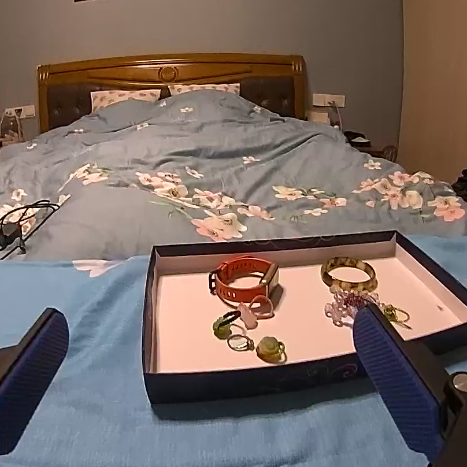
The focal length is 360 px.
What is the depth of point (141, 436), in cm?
19.1
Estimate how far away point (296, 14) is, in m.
2.153
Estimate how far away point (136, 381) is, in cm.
23.6
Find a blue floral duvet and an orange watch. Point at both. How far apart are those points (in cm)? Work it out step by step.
Blue floral duvet: at (240, 192), depth ~ 97.1 cm
Orange watch: at (236, 268), depth ~ 37.3 cm
Difference in the image plane ~ 12.0 cm
Depth difference = 97.1 - 37.3 = 59.8 cm
Total distance = sqrt(difference in the image plane**2 + depth difference**2) = sqrt(12.0**2 + 59.8**2) = 61.0 cm
